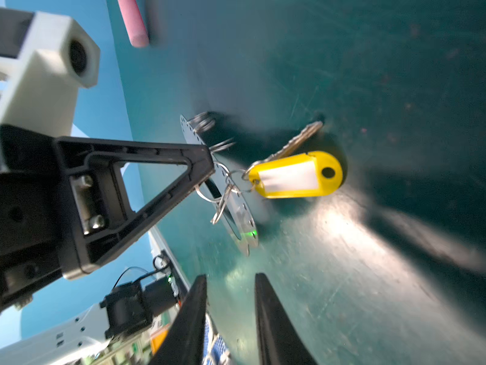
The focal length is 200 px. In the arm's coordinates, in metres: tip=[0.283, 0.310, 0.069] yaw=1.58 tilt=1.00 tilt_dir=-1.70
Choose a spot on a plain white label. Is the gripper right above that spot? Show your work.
Plain white label: pixel (288, 177)
Spot straight below the gripper: (305, 236)
Error right in the picture ~ -0.006 m
Error up in the picture ~ 0.037 m
Picture right, in the arm's axes = (cos(yaw), sin(yaw)) = (cos(1.58), sin(1.58)) = (-0.009, 1.000)
Picture up, in the arm's axes = (-sin(yaw), cos(yaw)) = (-1.000, -0.009)
Move = error right * picture right + error up * picture up = -0.006 * (-0.009, 1.000) + 0.037 * (-1.000, -0.009) = (-0.037, -0.006) m
Target = tip + move = (0.283, 0.310) + (-0.037, -0.006) = (0.246, 0.304) m
Distance to move = sqrt((-0.037)**2 + (-0.006)**2) = 0.037 m
Lined up (within 0.02 m)? 0.037 >= 0.02, so no
